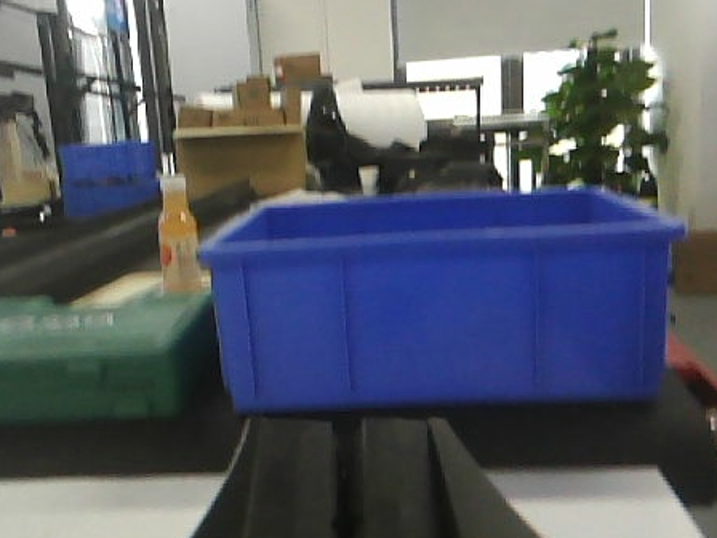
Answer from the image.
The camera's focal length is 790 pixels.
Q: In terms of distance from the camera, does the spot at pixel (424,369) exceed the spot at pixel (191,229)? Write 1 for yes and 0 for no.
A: 0
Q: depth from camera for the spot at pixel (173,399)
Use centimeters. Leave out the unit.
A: 83.8
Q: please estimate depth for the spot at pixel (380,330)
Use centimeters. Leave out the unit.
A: 81.0
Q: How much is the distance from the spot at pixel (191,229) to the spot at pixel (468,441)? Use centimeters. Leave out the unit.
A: 70.4
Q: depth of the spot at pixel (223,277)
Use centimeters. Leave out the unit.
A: 80.5
